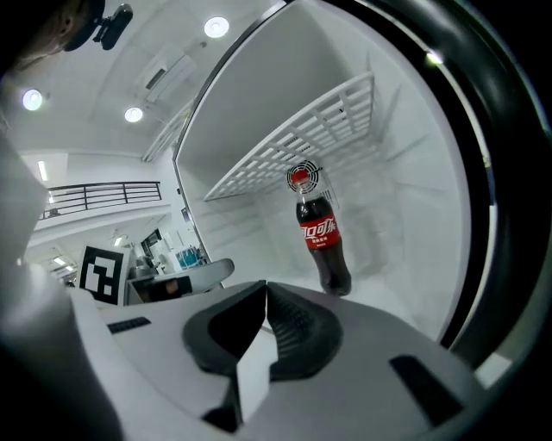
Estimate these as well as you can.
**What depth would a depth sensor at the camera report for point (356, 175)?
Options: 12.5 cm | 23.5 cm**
23.5 cm

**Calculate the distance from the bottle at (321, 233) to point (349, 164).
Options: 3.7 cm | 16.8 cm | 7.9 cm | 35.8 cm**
16.8 cm

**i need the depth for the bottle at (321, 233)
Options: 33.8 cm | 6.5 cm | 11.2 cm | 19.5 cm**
19.5 cm

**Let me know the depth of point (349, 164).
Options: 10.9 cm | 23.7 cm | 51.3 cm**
23.7 cm

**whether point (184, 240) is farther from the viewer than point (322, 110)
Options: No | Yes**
Yes

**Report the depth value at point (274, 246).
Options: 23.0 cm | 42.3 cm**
42.3 cm

